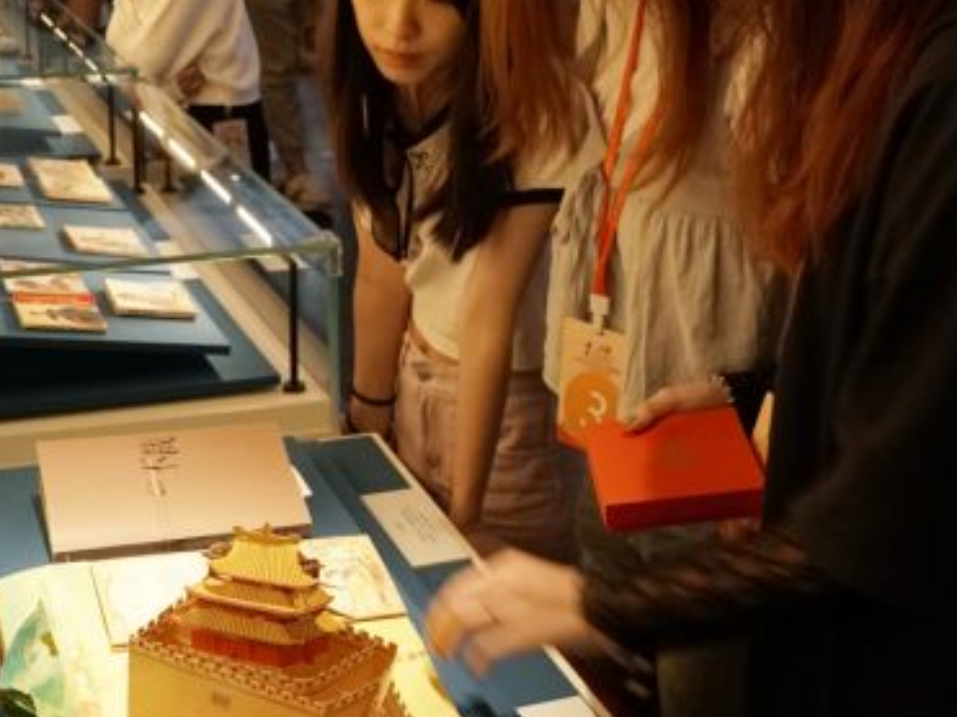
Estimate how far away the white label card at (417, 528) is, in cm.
176.8
